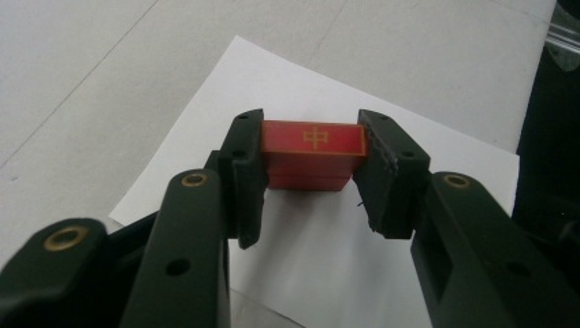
(1) Determine the distance from the red stamp seen at (311,151) to the white paper sheet seen at (322,260). No need to be exact.
Solution: Roughly 47 mm in a straight line.
(2) Estimate depth: the red stamp seen at (311,151). No need to be exact.
Solution: Approximately 99 mm.
(3) Say whether the surface at (437,220) is located less than 57 mm from the camera that shot this.
Solution: nope
(4) What's the camera depth reading for the white paper sheet seen at (322,260)? No need to be exact.
Solution: Looks like 118 mm.
(5) How far does the camera sit from the surface at (468,153)? No need to be exact.
Solution: The depth is 138 mm.
(6) Which is farther away in this picture, the surface at (521,196) or the surface at (449,219)?
Solution: It would be the surface at (521,196).
(7) For the log: distance between the surface at (335,238) and the surface at (353,228)? No need to be exact.
Solution: approx 9 mm
